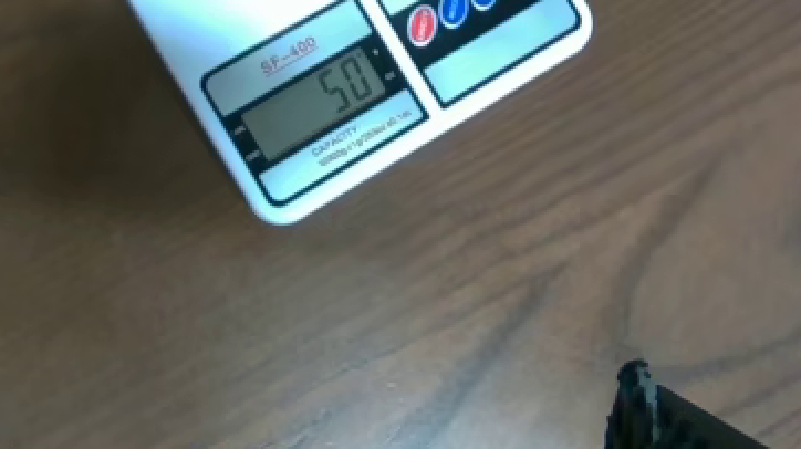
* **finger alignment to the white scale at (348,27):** right: 1.7 centimetres and up: 0.1 centimetres
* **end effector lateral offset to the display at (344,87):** right: 1.6 centimetres
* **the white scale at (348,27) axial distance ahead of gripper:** 19.6 centimetres
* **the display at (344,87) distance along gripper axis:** 18.5 centimetres
